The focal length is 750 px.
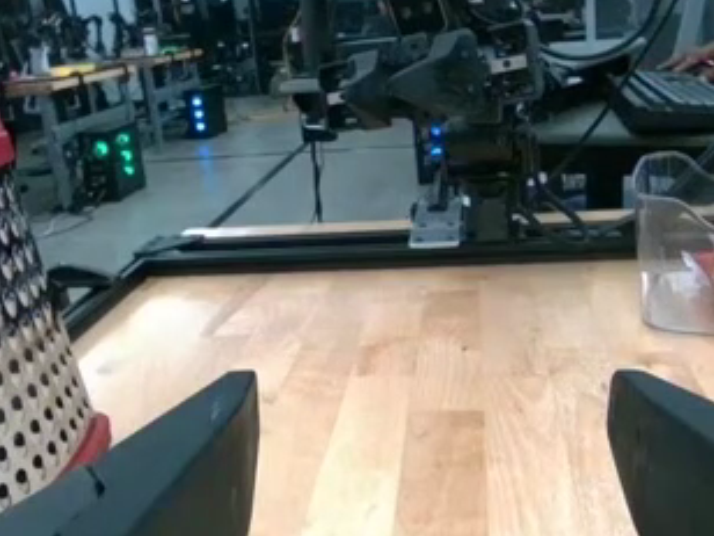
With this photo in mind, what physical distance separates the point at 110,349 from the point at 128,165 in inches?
190.93

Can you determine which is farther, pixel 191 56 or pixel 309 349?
pixel 191 56

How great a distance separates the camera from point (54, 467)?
39.6 cm

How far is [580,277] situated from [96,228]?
4.124 meters

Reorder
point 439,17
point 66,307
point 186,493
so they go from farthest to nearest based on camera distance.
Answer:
point 66,307 → point 439,17 → point 186,493

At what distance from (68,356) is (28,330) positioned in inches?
1.86

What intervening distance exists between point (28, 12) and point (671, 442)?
225.94 inches

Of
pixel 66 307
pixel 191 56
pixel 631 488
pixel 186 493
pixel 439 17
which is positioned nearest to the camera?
pixel 186 493

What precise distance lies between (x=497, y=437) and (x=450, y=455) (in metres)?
0.034

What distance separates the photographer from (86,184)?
5.083 meters

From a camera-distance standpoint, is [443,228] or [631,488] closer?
[631,488]

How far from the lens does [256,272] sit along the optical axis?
0.778m

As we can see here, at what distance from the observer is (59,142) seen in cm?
489.0

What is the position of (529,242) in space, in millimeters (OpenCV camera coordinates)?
(170, -25, 738)

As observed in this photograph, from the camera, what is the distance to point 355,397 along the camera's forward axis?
0.512 meters

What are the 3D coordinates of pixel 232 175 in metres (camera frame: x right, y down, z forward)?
(-0.866, -0.647, 5.257)

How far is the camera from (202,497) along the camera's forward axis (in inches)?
3.14

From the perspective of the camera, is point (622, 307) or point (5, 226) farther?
point (622, 307)

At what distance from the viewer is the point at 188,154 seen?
5.930 m

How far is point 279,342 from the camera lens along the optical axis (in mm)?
608

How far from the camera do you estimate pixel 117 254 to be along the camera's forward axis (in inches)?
153.75

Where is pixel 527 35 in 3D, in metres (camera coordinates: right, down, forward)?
(0.124, -0.168, 0.542)

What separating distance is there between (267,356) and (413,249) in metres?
0.225
